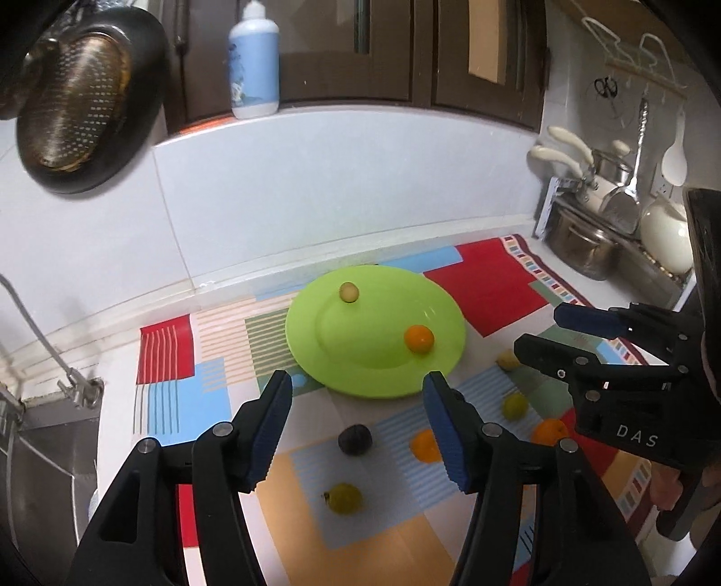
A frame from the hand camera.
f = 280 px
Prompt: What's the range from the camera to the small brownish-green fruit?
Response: Around 0.361 meters.

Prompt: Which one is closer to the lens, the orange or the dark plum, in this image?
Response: The dark plum is nearer.

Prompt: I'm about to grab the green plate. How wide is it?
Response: About 0.214 meters.

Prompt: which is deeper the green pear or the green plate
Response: The farther one is the green plate.

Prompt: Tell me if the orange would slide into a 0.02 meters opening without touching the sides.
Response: no

